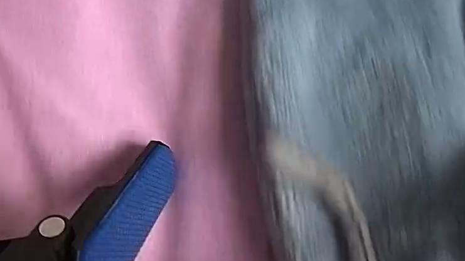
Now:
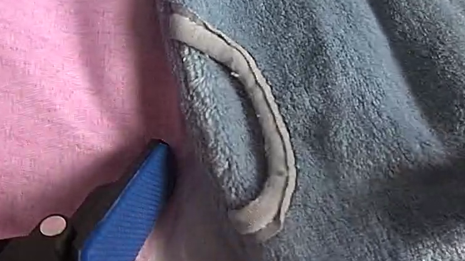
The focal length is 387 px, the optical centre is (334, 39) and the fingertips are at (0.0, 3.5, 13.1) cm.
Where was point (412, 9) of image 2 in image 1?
out of view
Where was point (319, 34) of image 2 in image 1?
[424, 165]
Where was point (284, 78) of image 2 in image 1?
[383, 214]
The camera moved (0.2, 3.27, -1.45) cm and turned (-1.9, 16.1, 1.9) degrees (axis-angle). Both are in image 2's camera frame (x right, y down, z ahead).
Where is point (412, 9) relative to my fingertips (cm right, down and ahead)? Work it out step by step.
In image 1: out of view, so can't triangulate
Depth by eye: about 14.0 cm
Right of the camera = (x - centre x) * depth / focal length = (412 - 334) * 14.0 / 387 = 2.8 cm
Down from the camera = (y - centre y) * depth / focal length = (9 - 39) * 14.0 / 387 = -1.1 cm
From the fingertips = (right, down, depth) - fingertips = (2.8, -1.1, 14.0) - (0.0, 3.5, 13.1) = (2.8, -4.6, 0.9) cm
If I closed now, would that point be between the fingertips? no
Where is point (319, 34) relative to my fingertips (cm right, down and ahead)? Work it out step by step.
In image 1: (424, 165)
Lens distortion: small
Corrected for the turn = (424, 165) rotated by (1.9, -16.1, -1.9) degrees = (317, 147)
Parallax in y = 147 - 34 = 113 px
Pixels from centre = 147 - 39 = 108 px
Depth = (focal length * move down - pixels from centre * move ahead) / parallax = (387 * 3.27 - 108 * (-1.45)) / 113 = (1265.49 - (-156.6)) / 113 = 1422.09 / 113 = 12.6 cm
Right of the camera = (x - centre x) * depth / focal length = (319 - 334) * 12.6 / 387 = -0.5 cm
Down from the camera = (y - centre y) * depth / focal length = (34 - 39) * 12.6 / 387 = -0.2 cm
From the fingertips = (right, down, depth) - fingertips = (-0.5, -0.2, 12.6) - (0.0, 3.5, 13.1) = (-0.5, -3.7, -0.5) cm
If I closed now, would that point be between the fingertips? no
